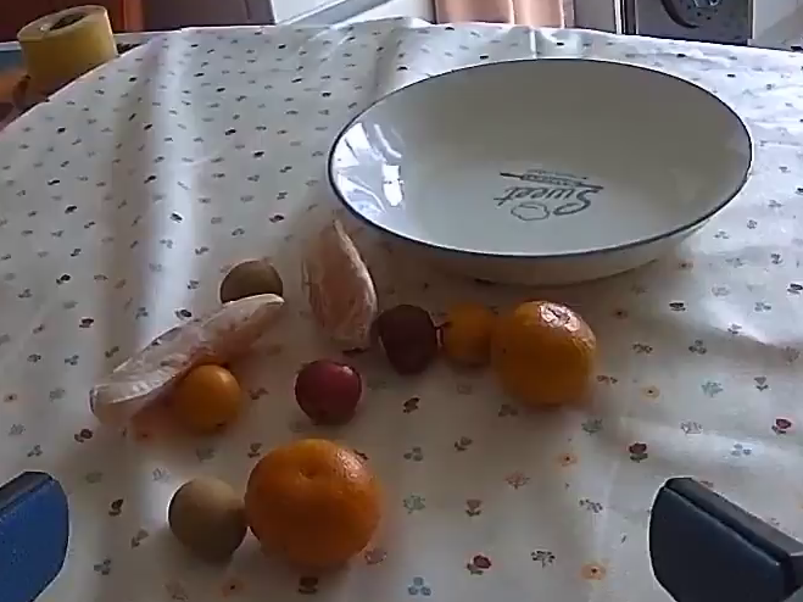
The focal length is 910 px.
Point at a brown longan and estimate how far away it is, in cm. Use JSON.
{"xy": [210, 520], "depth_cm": 29.0}
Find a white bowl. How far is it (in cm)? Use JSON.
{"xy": [542, 161], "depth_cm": 47.8}
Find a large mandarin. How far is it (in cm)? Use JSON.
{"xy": [313, 502], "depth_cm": 27.2}
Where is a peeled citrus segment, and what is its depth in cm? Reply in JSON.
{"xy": [189, 358], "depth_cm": 34.6}
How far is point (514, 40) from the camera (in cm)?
64.9
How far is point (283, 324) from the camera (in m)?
0.400
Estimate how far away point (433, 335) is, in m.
0.358
